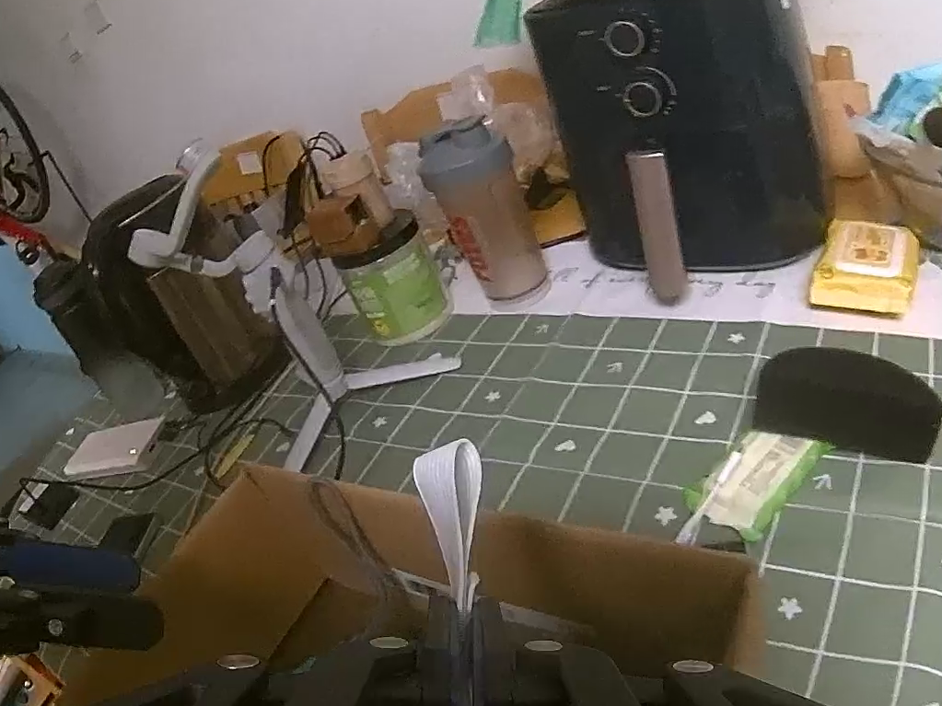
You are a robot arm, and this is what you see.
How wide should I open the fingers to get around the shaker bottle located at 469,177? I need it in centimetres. 7.7 cm
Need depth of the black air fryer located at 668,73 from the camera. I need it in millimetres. 487 mm
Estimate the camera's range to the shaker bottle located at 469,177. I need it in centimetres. 59.6 cm
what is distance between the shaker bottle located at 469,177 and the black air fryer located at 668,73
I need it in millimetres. 204 mm
